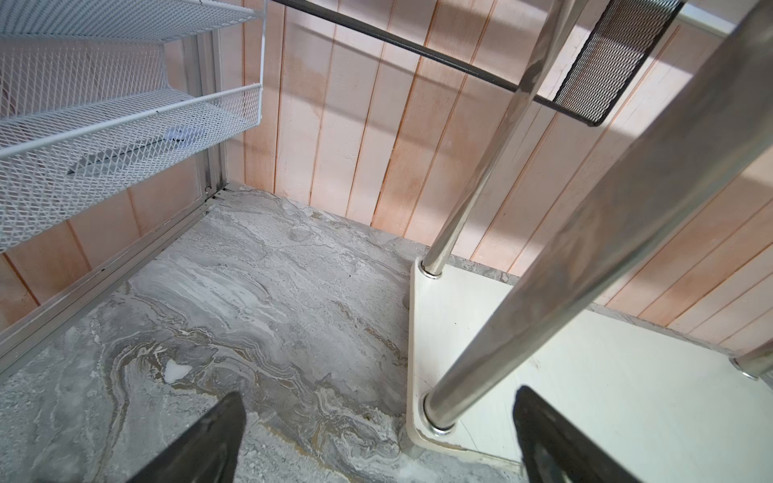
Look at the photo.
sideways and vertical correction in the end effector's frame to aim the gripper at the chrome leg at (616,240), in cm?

8.9 to the right and 4.4 up

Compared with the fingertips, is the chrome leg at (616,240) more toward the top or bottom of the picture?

top

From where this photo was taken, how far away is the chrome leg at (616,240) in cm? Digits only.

10.2

